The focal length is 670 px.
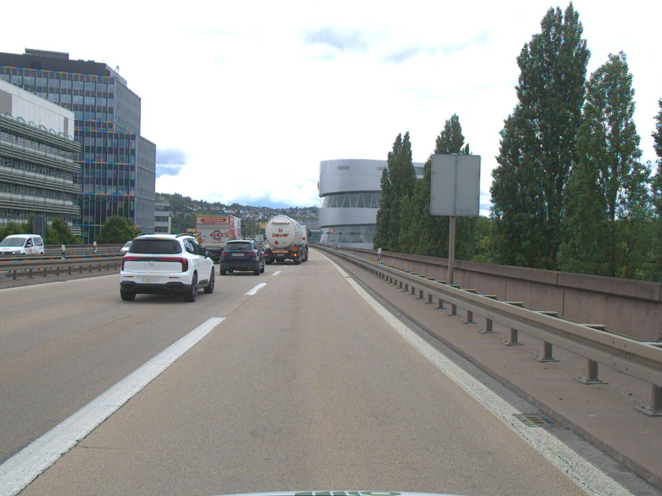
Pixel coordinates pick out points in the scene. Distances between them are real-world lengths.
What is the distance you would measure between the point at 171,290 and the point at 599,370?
10.1 metres

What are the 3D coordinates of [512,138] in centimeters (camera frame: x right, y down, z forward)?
(1255, -721, 4654)

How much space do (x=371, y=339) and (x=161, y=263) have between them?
649cm

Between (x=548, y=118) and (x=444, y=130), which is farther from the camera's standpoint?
(x=444, y=130)

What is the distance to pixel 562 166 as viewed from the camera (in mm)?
43723

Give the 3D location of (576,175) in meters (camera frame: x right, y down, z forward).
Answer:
(13.29, -3.78, 36.60)

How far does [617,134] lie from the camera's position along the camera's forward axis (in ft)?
114

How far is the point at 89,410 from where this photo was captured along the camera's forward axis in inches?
233

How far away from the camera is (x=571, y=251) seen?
119 feet

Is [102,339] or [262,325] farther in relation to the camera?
[262,325]

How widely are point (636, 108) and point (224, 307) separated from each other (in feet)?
91.8

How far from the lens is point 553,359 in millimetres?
8651

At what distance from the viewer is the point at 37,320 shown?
12335 millimetres

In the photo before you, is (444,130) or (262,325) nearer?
(262,325)

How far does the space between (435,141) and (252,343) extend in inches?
2654

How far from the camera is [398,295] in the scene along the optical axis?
1910 cm

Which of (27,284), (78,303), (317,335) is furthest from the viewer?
(27,284)

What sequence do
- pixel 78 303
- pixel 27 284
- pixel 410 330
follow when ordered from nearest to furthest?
pixel 410 330 < pixel 78 303 < pixel 27 284

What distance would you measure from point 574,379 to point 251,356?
4.06 metres

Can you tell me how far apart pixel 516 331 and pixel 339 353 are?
2760mm

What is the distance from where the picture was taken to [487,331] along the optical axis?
11280 mm

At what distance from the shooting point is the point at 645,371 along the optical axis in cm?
578

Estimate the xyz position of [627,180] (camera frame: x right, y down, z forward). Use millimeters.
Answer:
(15190, -3309, 34689)
